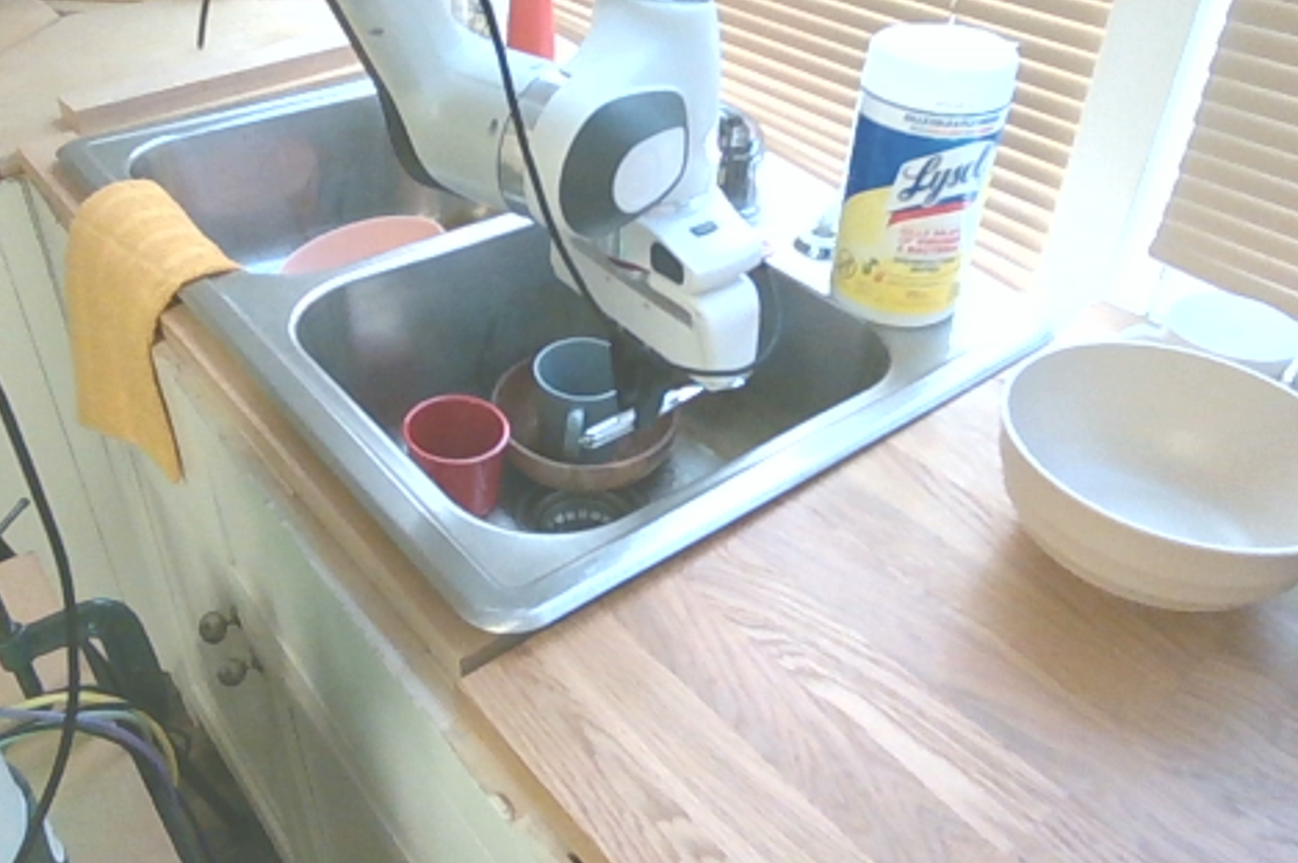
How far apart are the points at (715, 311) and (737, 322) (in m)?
0.020
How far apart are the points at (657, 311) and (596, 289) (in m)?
0.074
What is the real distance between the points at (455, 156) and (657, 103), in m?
0.124
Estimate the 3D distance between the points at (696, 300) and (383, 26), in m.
0.260
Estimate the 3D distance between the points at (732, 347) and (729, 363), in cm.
1.3
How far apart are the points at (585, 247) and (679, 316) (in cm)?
11.1
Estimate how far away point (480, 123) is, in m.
0.638
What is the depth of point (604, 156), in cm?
60.7
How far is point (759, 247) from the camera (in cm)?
71.7
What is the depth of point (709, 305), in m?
0.710
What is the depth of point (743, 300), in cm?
72.1
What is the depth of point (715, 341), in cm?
71.9
